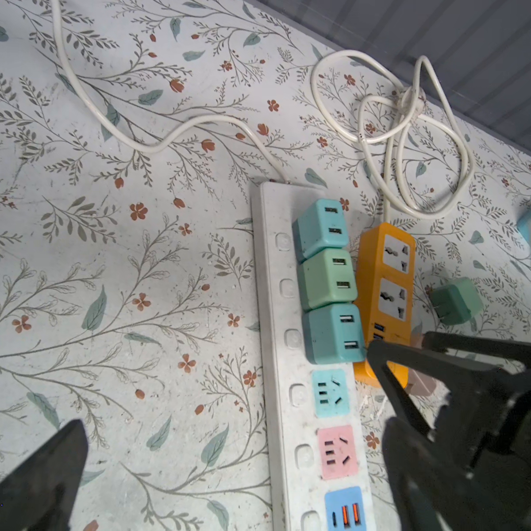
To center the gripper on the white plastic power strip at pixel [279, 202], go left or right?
right
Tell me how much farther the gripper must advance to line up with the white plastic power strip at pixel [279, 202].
22.5 cm
